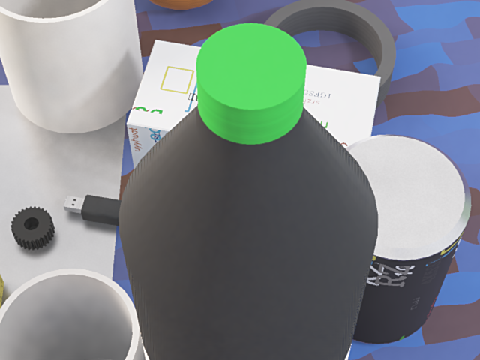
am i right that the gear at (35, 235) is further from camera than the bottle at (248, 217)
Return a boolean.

True

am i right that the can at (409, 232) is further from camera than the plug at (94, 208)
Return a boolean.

False

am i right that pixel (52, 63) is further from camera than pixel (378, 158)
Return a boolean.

True

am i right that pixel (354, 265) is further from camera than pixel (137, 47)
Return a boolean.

False

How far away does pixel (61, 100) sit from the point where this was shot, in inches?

23 inches.

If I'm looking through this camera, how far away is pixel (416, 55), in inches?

26 inches.

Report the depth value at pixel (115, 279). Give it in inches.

22 inches.

